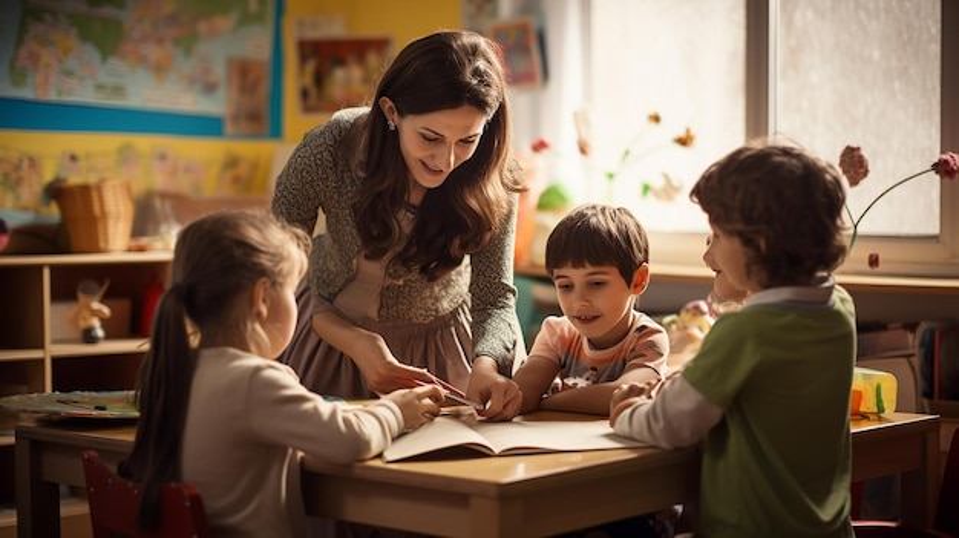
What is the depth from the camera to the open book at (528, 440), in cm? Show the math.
Edges: (382, 458), (641, 443)
Physical span across the line of sight: about 37.2 cm
Span in pixels = sqrt((641 - 382)^2 + (458 - 443)^2) = 259 px
Focal length: about 1300 px
Depth = focal length * physical span / span in pixels = 1300 * 37.2 / 259 = 186.7 cm
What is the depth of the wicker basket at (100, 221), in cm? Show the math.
Edges: (60, 214), (134, 214)
Physical span across the line of sight: about 23.3 cm
Span in pixels = 134 - 60 = 74 px
Depth = focal length * physical span / span in pixels = 1300 * 23.3 / 74 = 409.3 cm
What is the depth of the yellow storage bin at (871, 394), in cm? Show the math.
Edges: (868, 368), (868, 415)
Physical span across the line of sight: about 7.8 cm
Span in pixels = 415 - 368 = 47 px
Depth = focal length * physical span / span in pixels = 1300 * 7.8 / 47 = 215.7 cm
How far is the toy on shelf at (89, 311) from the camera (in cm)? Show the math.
Edges: (89, 280), (89, 343)
Physical span across the line of sight: about 20.2 cm
Span in pixels = 343 - 280 = 63 px
Depth = focal length * physical span / span in pixels = 1300 * 20.2 / 63 = 416.8 cm
